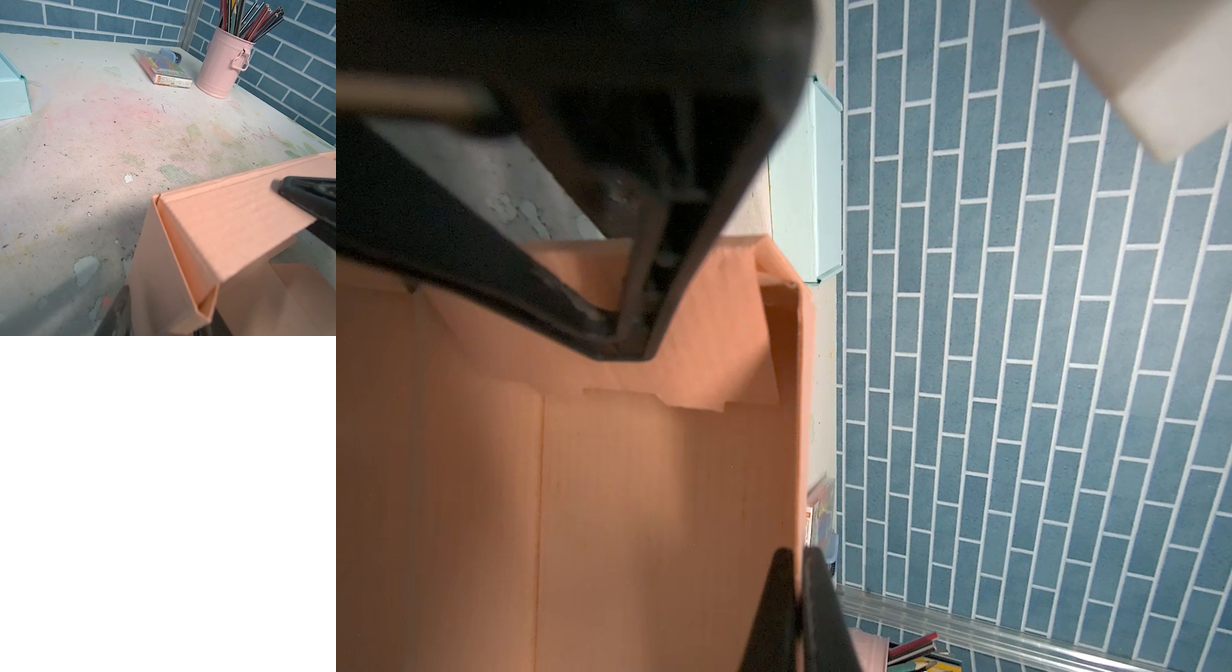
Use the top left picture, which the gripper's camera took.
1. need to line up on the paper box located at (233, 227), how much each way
0.030 metres right / 0.039 metres up.
